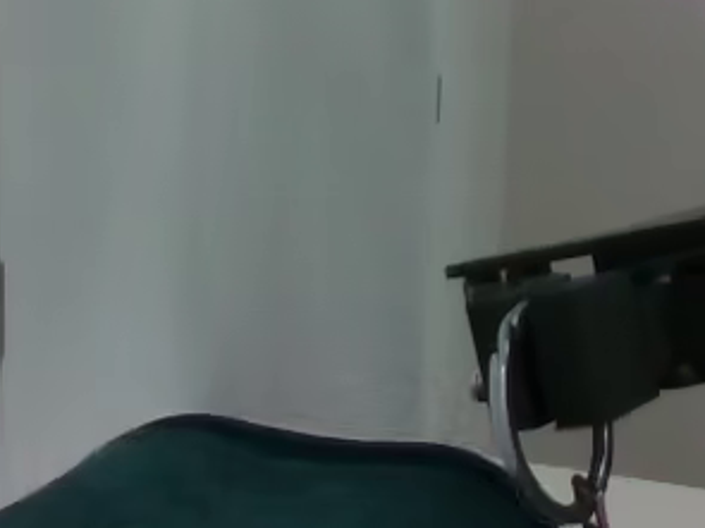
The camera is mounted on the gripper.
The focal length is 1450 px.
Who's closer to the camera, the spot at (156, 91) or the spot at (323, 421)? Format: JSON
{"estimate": "spot at (156, 91)"}
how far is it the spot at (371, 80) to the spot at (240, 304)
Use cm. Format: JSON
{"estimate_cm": 23.9}
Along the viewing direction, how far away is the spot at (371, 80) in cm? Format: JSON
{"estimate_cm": 102.0}
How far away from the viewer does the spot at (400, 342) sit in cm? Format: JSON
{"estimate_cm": 116.3}
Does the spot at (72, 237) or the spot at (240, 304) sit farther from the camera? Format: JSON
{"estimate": "spot at (240, 304)"}
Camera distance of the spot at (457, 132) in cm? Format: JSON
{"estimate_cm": 124.9}
